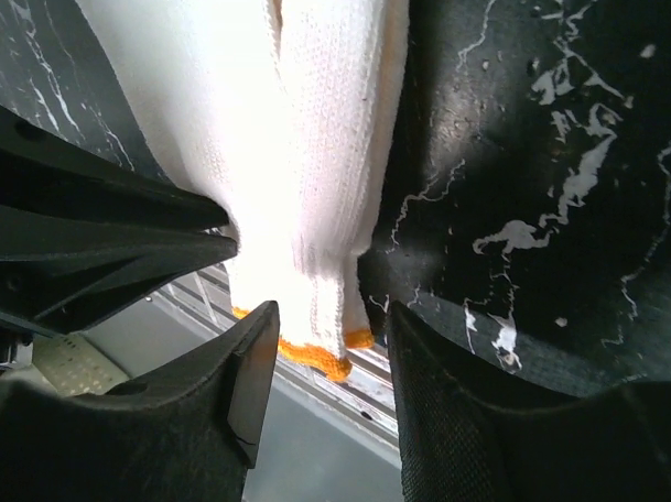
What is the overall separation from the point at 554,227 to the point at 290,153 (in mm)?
79

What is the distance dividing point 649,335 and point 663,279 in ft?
0.060

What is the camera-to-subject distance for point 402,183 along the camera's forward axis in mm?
136

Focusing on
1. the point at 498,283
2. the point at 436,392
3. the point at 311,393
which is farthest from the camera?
the point at 311,393

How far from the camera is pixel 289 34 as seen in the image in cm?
11.0

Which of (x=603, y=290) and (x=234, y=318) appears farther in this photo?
(x=234, y=318)

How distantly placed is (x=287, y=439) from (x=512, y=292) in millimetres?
273

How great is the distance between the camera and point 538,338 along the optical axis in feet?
0.442

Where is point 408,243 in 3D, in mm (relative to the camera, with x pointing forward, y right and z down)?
(148, 25, -2)

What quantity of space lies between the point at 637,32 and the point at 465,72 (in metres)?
0.035

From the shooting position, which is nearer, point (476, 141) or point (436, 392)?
point (436, 392)

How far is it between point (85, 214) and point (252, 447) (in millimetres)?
120

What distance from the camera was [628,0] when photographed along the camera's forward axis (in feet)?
0.258

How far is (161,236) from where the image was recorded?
165 millimetres

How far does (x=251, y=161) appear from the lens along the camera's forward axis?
0.156 meters

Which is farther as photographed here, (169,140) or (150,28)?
(169,140)

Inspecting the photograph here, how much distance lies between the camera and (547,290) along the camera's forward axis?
12.3 cm

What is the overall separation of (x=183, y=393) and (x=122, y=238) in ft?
0.343

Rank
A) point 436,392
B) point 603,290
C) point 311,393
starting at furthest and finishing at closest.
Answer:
point 311,393
point 603,290
point 436,392

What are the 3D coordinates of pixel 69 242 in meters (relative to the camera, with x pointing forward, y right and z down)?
(0.143, -0.088, -0.003)

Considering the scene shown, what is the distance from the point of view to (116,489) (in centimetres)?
4.7

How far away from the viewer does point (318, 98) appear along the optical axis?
0.116 m

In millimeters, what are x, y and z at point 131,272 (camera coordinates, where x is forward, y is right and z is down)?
(174, -82, 9)
